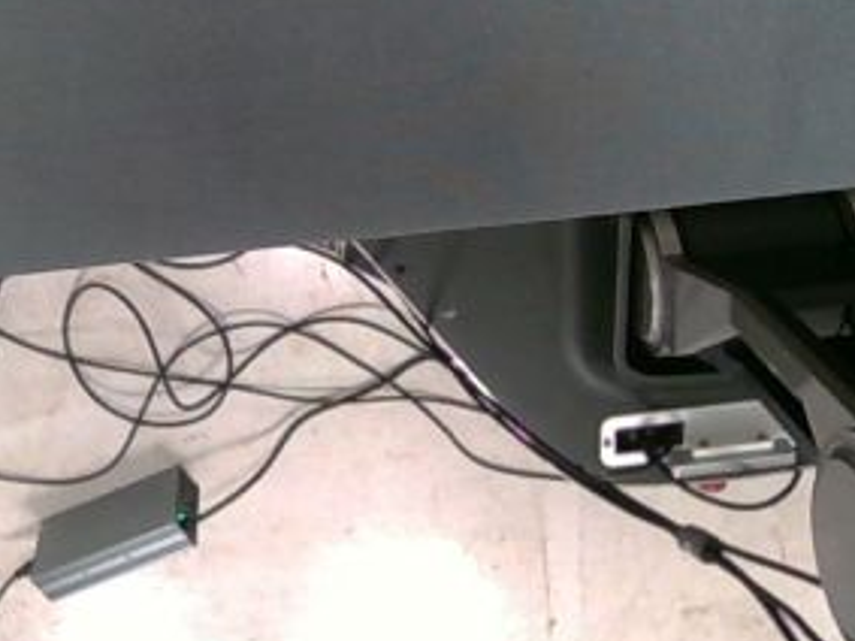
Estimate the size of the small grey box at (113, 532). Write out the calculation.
Actual size ≈ 23.1 cm
Endpoints: (35, 564), (198, 499)
Size in the image = √((198 - 35)² + (564 - 499)²) = 175 px
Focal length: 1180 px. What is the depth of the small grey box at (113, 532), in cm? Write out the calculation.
Depth = focal length · actual size / size in the image = 1180 · 23.1 / 175 = 155.8 cm
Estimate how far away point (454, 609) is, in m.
1.69
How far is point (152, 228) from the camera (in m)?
0.24
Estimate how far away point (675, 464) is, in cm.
105.3
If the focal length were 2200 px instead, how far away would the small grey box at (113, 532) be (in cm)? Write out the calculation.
Depth = focal length · actual size / size in the image = 2200 · 23.1 / 175 = 290.4 cm
